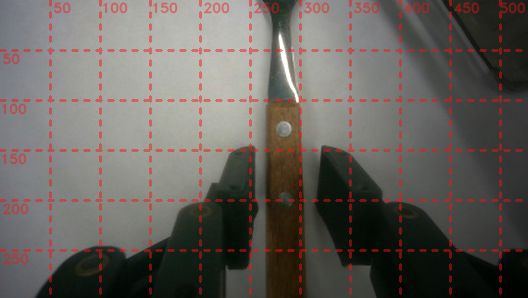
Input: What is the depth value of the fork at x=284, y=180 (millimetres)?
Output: 88 mm
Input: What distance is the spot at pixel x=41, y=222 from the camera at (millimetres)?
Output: 118 mm
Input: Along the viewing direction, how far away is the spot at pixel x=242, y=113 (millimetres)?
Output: 117 mm
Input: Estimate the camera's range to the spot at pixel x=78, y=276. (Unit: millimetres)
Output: 51 mm
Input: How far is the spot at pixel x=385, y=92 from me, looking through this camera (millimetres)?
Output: 115 mm
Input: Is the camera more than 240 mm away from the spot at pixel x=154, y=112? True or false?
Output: false
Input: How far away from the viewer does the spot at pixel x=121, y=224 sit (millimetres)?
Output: 117 mm
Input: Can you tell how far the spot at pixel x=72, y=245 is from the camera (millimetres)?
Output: 117 mm
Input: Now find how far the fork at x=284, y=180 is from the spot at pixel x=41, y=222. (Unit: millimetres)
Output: 111 mm
